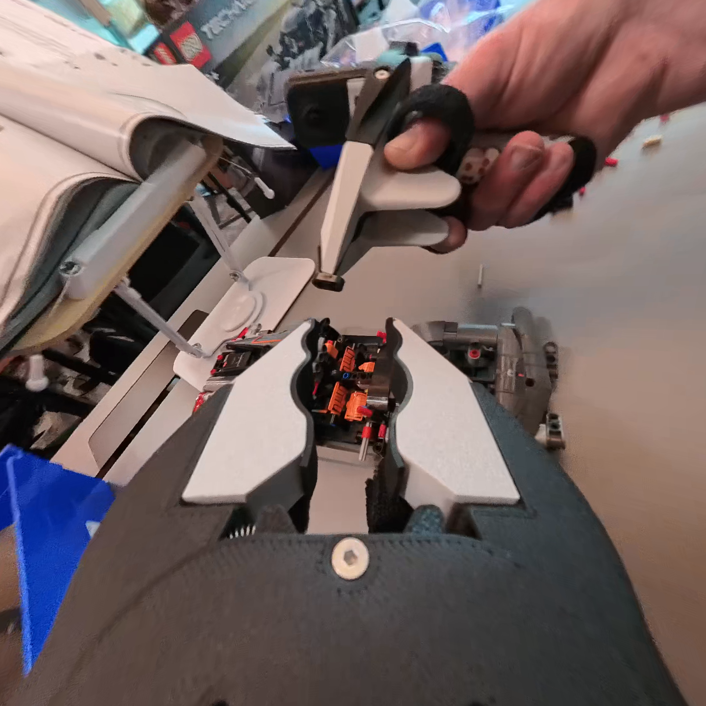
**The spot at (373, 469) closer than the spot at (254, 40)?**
yes

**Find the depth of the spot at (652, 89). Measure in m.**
0.146 meters

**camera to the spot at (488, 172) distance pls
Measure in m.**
0.164 meters

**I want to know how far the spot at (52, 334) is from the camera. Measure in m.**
0.225 meters

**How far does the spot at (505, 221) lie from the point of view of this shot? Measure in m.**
0.183 meters

